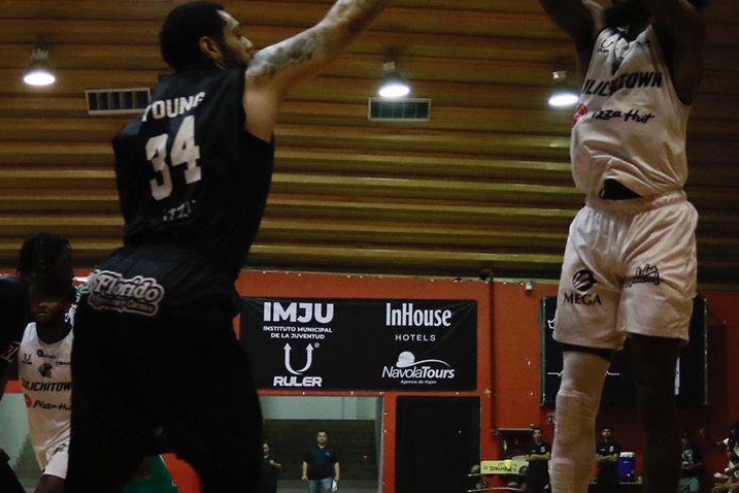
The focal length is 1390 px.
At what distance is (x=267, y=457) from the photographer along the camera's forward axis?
23.1m

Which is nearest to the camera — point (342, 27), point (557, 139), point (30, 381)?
point (342, 27)

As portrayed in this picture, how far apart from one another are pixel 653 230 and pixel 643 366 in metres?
0.44

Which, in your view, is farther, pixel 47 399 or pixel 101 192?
pixel 101 192

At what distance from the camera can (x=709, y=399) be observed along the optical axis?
2368cm

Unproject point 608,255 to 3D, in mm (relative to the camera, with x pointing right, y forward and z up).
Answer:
(785, 4536, -29)

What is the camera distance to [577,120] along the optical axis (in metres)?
4.72

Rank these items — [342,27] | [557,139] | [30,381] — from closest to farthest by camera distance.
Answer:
[342,27]
[30,381]
[557,139]

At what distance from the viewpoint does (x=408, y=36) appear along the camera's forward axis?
1940 cm

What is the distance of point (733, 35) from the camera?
18871 millimetres

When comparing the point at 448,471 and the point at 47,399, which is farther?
the point at 448,471

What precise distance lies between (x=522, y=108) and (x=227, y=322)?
1738 centimetres

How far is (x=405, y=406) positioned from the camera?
23652 mm

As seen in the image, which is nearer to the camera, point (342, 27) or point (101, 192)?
point (342, 27)

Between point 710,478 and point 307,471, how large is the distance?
6944 mm

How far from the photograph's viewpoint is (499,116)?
2082 cm

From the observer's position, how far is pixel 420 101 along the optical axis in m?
20.2

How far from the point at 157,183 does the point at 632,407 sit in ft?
68.5

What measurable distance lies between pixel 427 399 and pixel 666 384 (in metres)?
19.4

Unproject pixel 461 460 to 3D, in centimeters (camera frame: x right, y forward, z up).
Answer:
(155, 2356, -362)

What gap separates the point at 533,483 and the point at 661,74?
1799 centimetres

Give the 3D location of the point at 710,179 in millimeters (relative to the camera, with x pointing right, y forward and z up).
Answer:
(5371, 21589, 1053)

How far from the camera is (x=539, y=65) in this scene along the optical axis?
64.8ft
